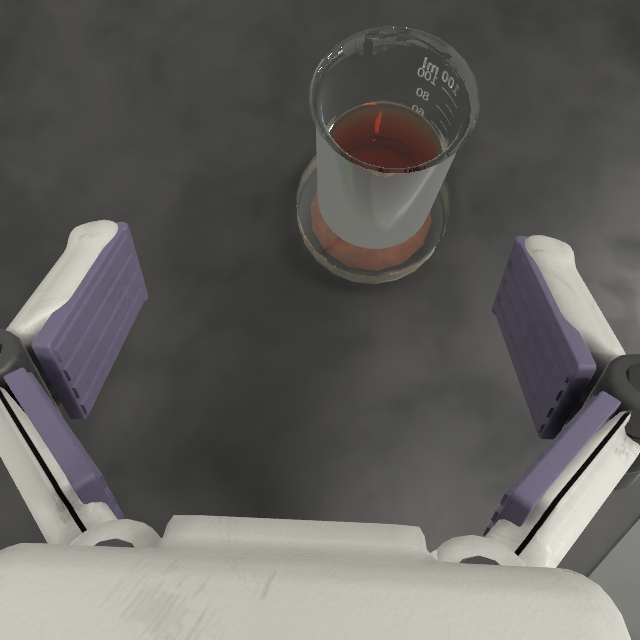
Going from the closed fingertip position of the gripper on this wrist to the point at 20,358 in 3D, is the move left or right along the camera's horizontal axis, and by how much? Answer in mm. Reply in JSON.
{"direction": "left", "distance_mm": 55}

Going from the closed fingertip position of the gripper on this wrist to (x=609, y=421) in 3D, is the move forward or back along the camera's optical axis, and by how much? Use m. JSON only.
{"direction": "back", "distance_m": 0.050}

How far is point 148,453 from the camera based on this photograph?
225mm

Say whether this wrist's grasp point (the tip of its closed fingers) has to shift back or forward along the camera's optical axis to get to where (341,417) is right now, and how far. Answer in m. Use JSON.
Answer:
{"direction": "forward", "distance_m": 0.093}

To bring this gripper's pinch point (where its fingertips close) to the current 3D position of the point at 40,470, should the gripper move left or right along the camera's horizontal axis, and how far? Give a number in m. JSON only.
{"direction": "left", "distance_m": 0.043}

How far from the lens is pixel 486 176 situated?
257 millimetres

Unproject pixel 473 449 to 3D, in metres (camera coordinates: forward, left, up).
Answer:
(0.225, -0.068, -0.057)

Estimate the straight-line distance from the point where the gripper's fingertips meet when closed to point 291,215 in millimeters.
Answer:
123

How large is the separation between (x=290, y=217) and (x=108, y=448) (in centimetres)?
13.7

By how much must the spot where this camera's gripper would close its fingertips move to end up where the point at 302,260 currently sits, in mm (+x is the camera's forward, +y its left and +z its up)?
(111, 8, 14)

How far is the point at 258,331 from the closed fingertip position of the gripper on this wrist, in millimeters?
108

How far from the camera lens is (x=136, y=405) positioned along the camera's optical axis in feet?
0.756

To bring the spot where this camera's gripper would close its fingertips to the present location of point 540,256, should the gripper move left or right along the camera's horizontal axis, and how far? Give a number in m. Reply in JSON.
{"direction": "right", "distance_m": 0.051}

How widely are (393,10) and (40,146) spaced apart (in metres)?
0.204

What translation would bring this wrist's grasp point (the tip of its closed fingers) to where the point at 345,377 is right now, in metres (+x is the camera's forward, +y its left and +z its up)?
(0.097, -0.012, -0.041)

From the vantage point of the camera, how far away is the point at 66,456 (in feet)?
0.258

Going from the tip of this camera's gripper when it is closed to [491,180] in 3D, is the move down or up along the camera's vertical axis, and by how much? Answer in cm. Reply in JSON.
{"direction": "up", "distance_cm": 5.6}

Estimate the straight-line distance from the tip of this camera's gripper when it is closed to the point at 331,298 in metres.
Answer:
0.107

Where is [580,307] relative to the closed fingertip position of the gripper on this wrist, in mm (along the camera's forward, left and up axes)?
(-31, -54, -12)

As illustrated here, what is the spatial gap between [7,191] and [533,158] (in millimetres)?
268
